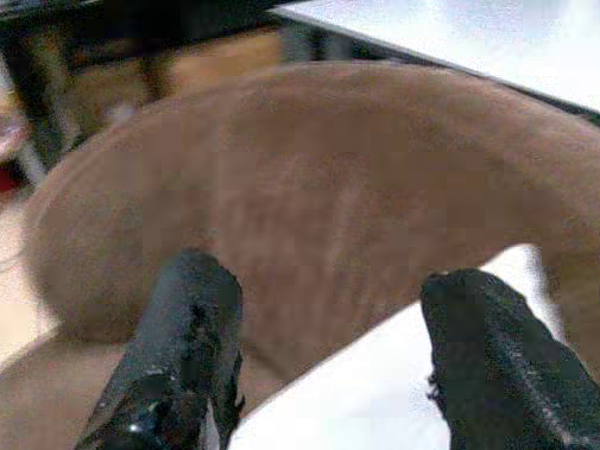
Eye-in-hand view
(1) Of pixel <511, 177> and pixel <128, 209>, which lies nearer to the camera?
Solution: Pixel <511, 177>.
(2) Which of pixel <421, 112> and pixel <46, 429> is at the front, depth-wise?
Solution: Pixel <421, 112>.
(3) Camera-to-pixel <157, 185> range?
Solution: 633 mm.
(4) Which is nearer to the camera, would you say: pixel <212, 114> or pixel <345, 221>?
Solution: Pixel <345, 221>.
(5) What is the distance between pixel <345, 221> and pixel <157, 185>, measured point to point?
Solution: 274 mm.
